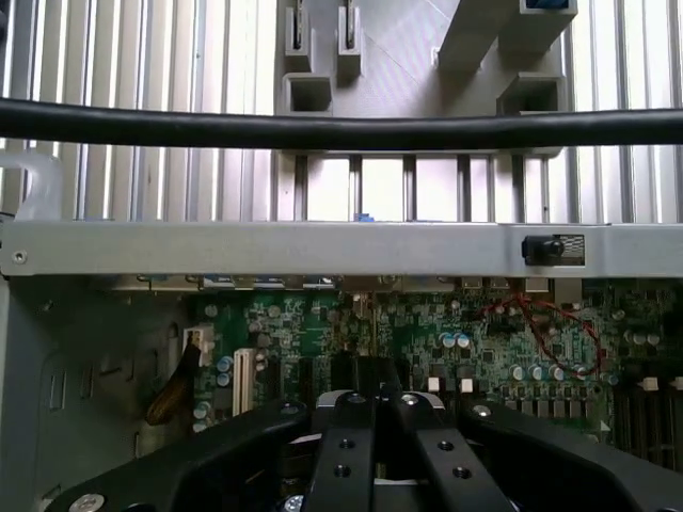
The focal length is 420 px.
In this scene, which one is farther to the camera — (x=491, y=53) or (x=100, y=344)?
(x=491, y=53)

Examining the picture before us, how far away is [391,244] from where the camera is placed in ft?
0.422

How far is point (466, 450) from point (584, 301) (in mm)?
235

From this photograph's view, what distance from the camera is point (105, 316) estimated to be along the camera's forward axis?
0.186 m

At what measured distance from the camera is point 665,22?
0.316 m

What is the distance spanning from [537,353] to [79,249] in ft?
0.864

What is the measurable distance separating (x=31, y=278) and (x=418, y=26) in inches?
11.52

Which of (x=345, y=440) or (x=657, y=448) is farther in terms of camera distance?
(x=657, y=448)

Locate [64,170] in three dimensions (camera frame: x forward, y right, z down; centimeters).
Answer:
(30.2, -20.1, -6.6)

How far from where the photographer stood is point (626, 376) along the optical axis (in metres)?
0.271

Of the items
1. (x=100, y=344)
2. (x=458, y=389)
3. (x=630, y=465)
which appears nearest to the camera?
(x=630, y=465)

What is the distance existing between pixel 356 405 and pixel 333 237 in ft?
0.162

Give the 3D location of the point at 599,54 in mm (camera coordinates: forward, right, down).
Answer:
(314, 196, -156)

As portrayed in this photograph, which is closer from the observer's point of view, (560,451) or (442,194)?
(560,451)

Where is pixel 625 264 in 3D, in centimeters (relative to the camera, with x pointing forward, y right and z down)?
(12.9, 8.8, 0.1)

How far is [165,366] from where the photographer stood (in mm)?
253

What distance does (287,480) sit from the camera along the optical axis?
10.2 centimetres

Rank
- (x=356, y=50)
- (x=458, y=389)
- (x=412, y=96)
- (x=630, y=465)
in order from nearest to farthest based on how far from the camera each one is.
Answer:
1. (x=630, y=465)
2. (x=458, y=389)
3. (x=356, y=50)
4. (x=412, y=96)

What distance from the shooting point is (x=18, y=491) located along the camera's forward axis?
0.140 metres

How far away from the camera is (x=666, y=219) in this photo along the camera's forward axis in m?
0.303

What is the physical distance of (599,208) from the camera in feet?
0.999

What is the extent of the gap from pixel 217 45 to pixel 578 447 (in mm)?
333
